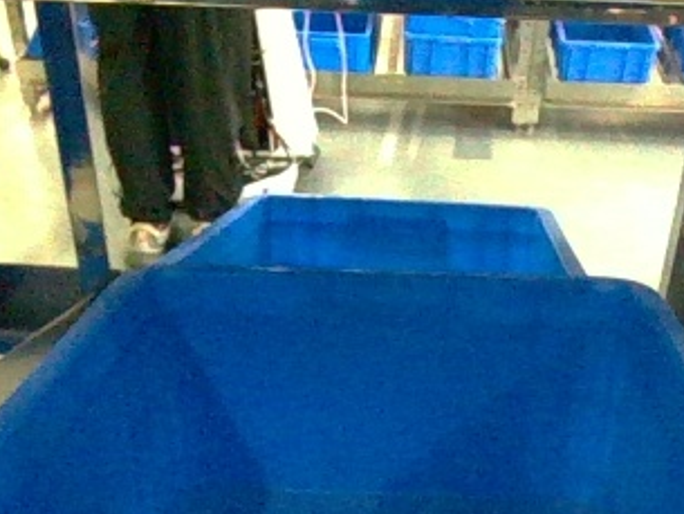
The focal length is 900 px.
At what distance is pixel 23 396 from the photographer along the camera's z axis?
40.7 centimetres

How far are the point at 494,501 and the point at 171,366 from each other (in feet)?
0.775

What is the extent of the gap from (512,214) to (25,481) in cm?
71.3

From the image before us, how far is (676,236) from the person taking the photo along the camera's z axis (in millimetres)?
982

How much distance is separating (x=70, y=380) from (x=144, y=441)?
0.361ft

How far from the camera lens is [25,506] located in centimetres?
37.8

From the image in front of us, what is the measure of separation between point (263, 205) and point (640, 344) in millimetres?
575

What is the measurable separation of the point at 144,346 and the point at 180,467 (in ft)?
0.326

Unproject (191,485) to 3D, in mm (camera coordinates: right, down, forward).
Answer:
(-104, 157, 608)

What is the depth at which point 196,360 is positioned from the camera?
0.595 metres

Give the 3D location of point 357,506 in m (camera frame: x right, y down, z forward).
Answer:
(0.010, 0.171, 0.600)

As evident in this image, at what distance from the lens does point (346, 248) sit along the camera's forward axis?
1.039 m

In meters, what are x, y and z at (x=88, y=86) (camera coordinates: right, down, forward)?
(-0.267, -0.175, 1.003)

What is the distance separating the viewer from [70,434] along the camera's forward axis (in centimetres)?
43.2

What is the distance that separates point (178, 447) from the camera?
0.594 meters

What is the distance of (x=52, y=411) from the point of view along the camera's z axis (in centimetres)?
41.6

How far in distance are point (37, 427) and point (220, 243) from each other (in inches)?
18.38

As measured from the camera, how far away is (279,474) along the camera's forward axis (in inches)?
24.35
